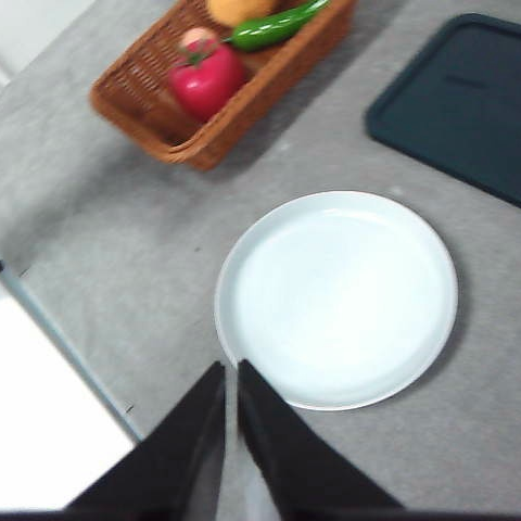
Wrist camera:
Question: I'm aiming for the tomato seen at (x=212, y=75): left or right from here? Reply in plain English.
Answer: The lateral correction needed for the tomato seen at (x=212, y=75) is to the left.

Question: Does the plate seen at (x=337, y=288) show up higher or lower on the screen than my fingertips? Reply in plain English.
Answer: The plate seen at (x=337, y=288) is higher in the photo.

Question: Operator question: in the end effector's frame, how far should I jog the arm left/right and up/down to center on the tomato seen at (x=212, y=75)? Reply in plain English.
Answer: The in-plane displacement from the gripper axis to the tomato seen at (x=212, y=75) amounts to 0.6 inches left and 2.6 inches up.

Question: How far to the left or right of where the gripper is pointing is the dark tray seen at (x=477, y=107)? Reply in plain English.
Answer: The left/right displacement of the dark tray relative to the tool tip is 8.4 inches right.

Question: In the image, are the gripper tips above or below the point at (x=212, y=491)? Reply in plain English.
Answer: The gripper tips appear above the point at (x=212, y=491) in the image.

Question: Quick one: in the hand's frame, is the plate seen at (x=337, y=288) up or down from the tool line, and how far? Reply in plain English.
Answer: The TCP, moving up or down in the end effector's frame to center on the plate seen at (x=337, y=288), needs to go 3.7 inches down.

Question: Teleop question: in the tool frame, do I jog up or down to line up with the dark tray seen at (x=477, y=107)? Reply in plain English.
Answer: For pointing at the dark tray seen at (x=477, y=107), the required vertical shift in the end effector's frame is up.

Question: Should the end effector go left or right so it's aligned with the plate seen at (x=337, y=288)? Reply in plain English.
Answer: To center on the plate, the arm must translate right.

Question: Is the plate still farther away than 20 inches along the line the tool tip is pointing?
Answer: No.

